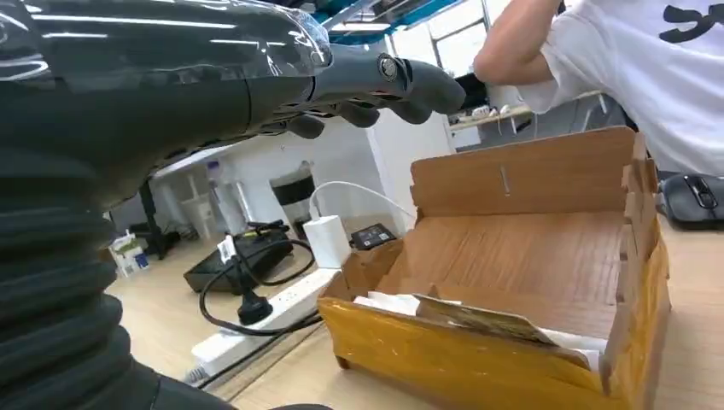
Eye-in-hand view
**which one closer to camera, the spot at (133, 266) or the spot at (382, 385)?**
spot at (382, 385)

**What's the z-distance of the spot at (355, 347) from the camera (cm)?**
27.4

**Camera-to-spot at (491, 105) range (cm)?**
257.9

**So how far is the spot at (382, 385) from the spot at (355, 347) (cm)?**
3.5

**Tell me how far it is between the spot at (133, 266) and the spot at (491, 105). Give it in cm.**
235.9

